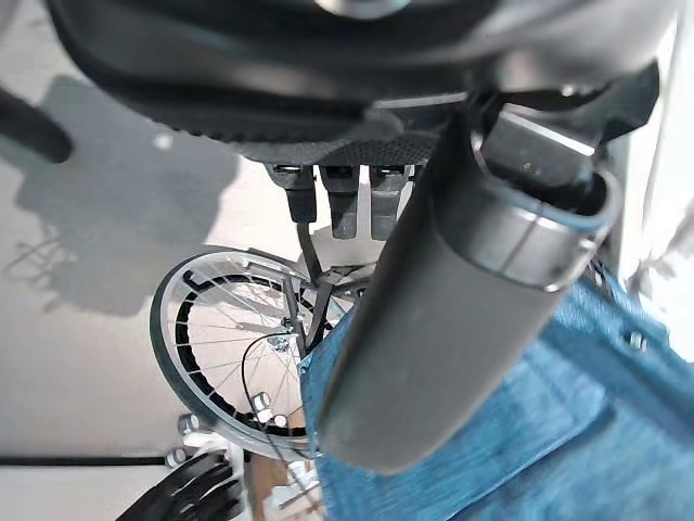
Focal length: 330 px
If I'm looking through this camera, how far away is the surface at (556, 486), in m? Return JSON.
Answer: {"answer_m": 0.292}
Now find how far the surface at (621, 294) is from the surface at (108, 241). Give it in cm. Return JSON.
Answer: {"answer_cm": 83.4}
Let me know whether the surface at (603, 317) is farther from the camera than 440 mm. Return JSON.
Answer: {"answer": false}
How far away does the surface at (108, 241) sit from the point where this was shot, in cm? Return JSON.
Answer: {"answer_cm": 65.6}
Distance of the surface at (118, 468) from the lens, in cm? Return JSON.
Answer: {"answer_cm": 107.5}
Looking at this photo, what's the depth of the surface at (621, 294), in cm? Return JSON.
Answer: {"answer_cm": 32.3}
